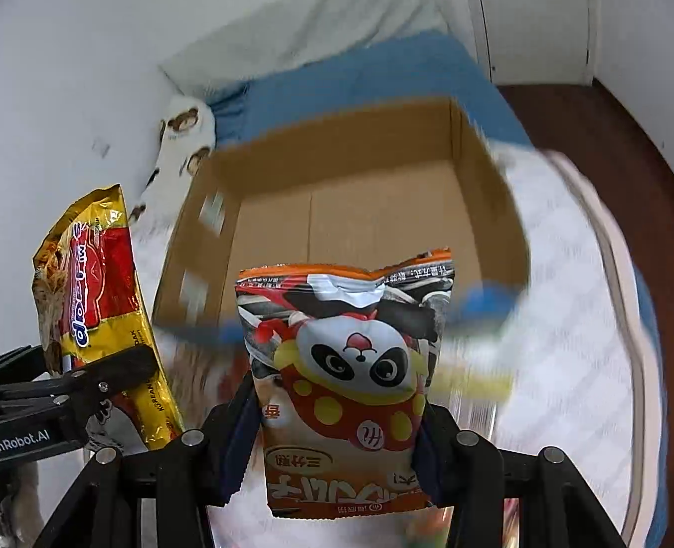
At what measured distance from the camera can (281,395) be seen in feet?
0.310

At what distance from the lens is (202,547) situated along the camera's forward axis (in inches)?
1.37

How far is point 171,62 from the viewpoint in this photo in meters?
1.210

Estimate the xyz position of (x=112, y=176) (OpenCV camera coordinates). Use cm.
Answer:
(-97.8, -45.3, 103.1)

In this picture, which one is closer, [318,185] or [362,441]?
[362,441]

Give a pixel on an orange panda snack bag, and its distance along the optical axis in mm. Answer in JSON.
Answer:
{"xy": [346, 375], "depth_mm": 91}

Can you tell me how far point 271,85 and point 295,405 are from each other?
1.493 m

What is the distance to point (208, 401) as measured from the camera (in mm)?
313

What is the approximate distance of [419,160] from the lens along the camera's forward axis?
1.228 feet

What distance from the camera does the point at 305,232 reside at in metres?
0.387

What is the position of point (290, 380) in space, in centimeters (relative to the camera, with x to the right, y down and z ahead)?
(-1.5, 3.4, 9.4)

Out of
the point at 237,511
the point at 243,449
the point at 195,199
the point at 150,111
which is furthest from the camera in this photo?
the point at 150,111

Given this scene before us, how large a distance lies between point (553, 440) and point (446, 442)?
237mm

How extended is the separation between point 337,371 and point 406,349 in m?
0.022

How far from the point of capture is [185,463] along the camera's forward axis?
59mm

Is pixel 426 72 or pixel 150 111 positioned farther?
pixel 150 111

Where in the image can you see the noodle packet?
[97,310]

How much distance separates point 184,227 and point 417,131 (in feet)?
1.015

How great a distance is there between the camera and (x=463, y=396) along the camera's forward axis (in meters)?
0.254
